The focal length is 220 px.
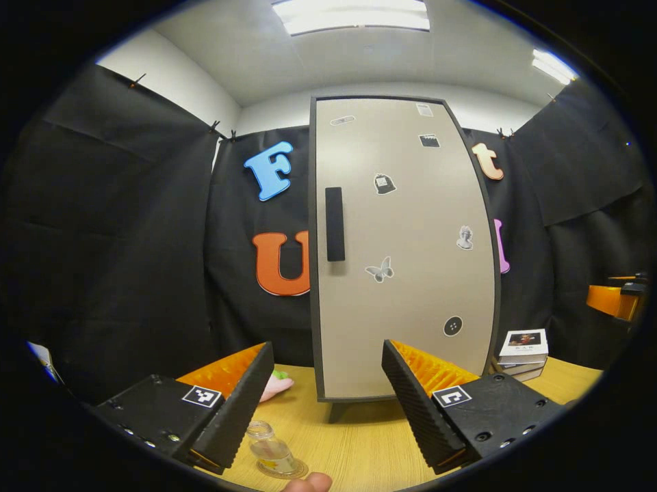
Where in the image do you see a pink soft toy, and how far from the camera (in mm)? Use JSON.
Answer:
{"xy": [276, 386], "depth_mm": 461}

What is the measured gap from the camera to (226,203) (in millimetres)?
922

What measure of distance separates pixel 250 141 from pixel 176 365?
4.264 ft

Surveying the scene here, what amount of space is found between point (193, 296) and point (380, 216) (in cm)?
84.5

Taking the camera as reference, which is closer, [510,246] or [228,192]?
[510,246]

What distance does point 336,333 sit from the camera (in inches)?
14.47

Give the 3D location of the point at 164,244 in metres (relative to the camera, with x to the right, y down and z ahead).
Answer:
(-0.656, -0.009, 0.699)

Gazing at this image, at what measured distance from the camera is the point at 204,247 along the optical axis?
89.3 centimetres

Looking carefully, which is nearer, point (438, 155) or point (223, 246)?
point (438, 155)

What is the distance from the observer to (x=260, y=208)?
37.08 inches

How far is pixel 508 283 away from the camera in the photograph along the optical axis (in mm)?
701

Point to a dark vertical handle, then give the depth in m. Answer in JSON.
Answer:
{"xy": [335, 224], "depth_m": 0.387}

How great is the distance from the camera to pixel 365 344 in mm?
361

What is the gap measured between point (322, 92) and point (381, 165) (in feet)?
5.62

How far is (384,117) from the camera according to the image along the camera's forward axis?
1.414 ft

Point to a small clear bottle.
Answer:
(269, 449)

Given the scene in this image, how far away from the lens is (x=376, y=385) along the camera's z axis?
350mm

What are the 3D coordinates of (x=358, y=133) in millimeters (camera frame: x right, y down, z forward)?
(65, -286, 428)

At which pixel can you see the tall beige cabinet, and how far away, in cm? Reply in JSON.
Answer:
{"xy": [404, 246], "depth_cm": 37.8}

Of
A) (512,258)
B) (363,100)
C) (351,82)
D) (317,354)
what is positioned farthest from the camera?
(351,82)

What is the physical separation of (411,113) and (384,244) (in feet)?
1.30

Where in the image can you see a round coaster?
(288, 471)
